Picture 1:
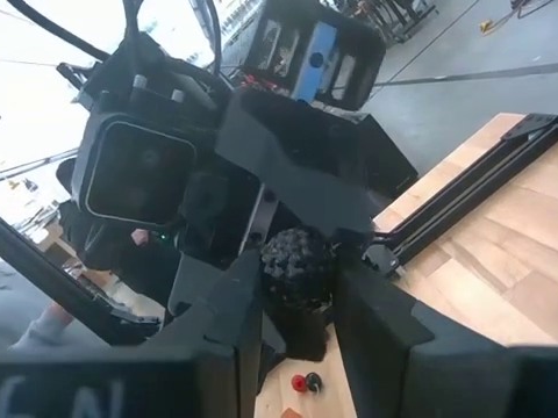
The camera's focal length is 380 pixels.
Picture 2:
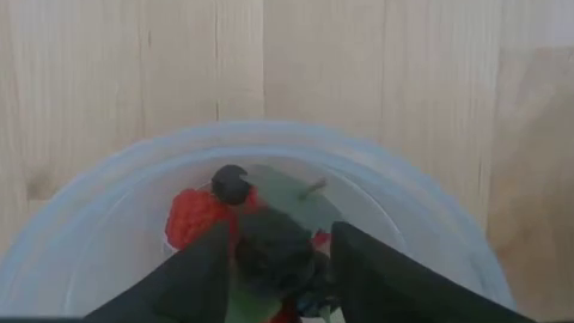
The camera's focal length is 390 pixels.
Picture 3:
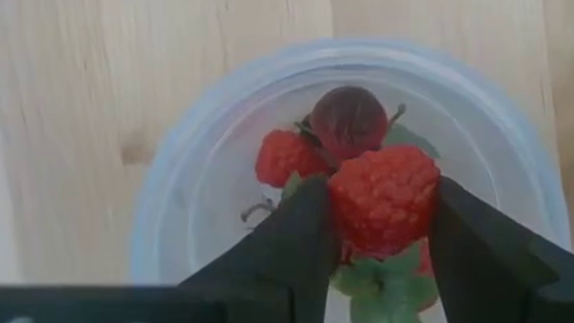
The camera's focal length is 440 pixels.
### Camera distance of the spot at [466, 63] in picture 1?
3.39 m.

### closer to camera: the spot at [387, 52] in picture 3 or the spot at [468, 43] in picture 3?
The spot at [387, 52] in picture 3.

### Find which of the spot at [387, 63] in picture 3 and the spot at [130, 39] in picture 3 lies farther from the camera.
The spot at [130, 39] in picture 3.

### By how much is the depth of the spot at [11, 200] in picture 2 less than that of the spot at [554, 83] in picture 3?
0.04 m.

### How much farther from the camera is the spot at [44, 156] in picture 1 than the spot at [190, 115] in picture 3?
3.57 m.

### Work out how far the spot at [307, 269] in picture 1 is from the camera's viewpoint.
0.10 m.

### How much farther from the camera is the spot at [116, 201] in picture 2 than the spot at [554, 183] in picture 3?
0.04 m.

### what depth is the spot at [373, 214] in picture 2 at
0.16 m.

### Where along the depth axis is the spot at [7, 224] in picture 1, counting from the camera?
0.55 m.

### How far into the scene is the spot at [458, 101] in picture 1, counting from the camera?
2.93 m.

